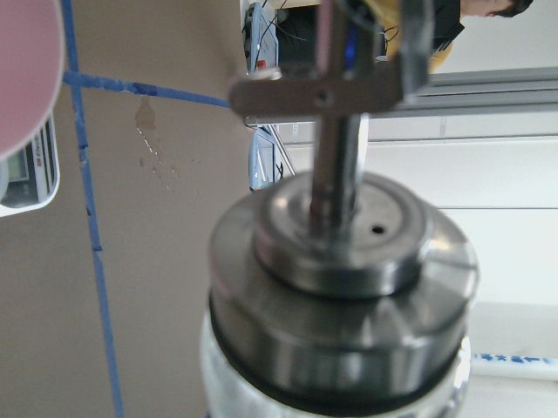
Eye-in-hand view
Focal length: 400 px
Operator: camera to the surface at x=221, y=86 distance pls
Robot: 574 mm.
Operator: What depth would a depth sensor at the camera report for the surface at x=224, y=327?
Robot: 125 mm.
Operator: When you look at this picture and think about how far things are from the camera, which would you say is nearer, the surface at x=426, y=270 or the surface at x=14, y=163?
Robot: The surface at x=426, y=270.
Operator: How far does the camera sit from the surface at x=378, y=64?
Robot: 114 mm.
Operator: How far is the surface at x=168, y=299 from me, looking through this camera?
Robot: 425 mm.
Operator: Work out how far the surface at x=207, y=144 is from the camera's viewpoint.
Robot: 528 mm.
